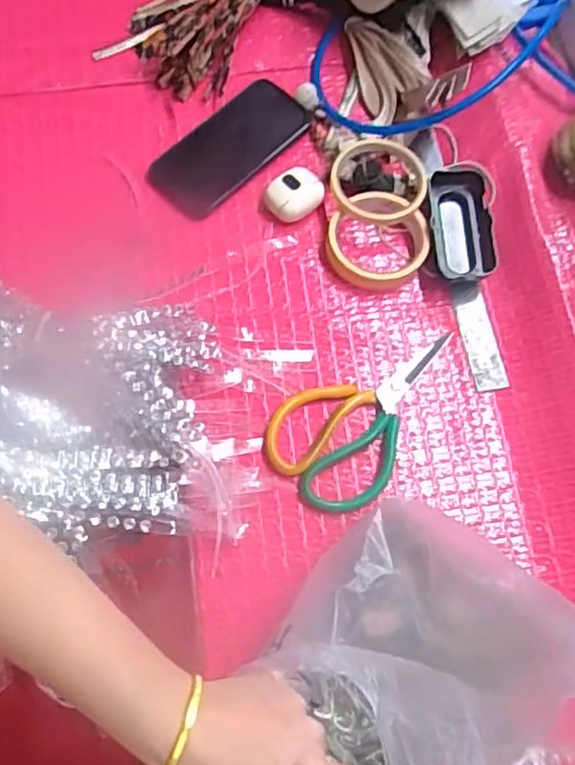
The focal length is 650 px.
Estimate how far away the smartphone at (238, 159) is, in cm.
62.5
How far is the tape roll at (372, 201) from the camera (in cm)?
59.7
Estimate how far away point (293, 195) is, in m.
0.59
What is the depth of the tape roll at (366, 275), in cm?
58.5
